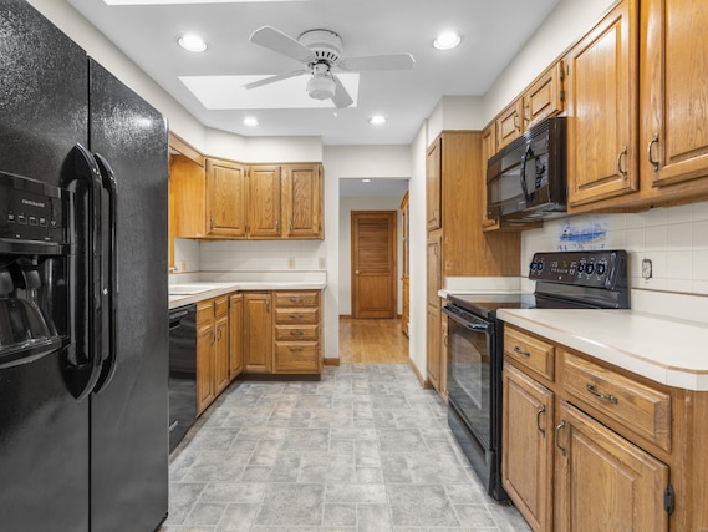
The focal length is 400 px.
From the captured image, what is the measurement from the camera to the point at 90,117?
3.66ft

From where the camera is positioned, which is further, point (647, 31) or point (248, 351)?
point (248, 351)

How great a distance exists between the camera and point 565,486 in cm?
130

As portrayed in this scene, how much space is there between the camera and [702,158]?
1.16 metres

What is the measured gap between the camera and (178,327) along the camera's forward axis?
2.28m

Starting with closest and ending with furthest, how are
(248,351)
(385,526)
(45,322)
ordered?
(45,322) → (385,526) → (248,351)

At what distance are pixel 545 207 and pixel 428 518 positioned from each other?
156 cm

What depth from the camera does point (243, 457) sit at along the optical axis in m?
2.26

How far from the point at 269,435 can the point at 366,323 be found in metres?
4.81

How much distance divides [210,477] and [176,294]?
1135 mm

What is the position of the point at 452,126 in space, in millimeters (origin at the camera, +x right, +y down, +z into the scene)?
(746, -1063, 3041)

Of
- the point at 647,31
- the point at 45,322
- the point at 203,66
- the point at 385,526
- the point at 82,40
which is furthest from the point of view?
the point at 203,66

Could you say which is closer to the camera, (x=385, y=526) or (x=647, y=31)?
(x=647, y=31)

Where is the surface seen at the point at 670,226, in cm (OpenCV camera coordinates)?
(128, -16, 164)

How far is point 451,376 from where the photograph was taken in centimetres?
259

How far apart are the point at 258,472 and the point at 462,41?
8.75ft

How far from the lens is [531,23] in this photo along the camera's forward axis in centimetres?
215

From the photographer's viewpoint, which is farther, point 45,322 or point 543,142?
point 543,142

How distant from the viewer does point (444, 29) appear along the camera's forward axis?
7.19ft

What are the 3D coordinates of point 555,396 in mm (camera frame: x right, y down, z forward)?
(692, 450, 1383)

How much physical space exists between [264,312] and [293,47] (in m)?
2.30

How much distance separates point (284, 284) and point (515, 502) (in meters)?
2.56

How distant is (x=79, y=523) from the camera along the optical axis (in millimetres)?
1065
